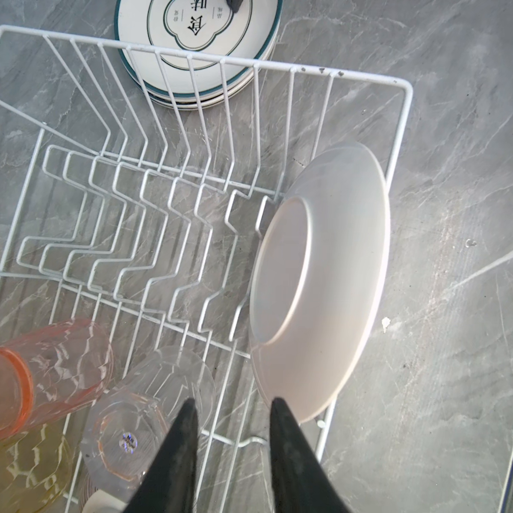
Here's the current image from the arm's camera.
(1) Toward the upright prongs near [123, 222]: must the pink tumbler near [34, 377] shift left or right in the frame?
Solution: right
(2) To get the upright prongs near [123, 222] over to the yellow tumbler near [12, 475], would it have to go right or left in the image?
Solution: left
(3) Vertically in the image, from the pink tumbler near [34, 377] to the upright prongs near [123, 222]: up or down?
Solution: up
